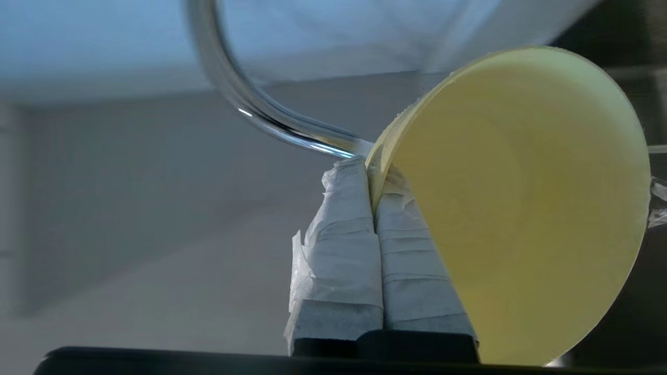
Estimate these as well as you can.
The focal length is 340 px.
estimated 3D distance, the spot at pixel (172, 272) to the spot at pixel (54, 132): 12.0 inches
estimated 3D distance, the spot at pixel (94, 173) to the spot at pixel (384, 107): 19.8 inches
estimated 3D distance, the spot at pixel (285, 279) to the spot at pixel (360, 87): 14.1 inches
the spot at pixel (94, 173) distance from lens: 21.3 inches
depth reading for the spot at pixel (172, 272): 20.8 inches
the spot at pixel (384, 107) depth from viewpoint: 23.7 inches
